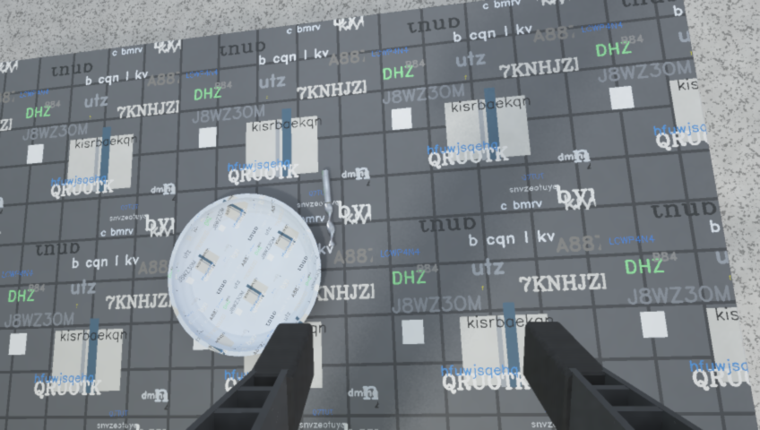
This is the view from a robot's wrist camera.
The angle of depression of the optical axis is 77°.
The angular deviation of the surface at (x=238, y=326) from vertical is 90°.
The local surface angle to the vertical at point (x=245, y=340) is 57°.
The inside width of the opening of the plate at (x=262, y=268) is 14.2 centimeters.
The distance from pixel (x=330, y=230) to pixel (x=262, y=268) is 7.5 centimeters.
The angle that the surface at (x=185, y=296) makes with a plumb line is 52°.
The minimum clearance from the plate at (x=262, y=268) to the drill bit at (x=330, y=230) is 1.2 centimeters.
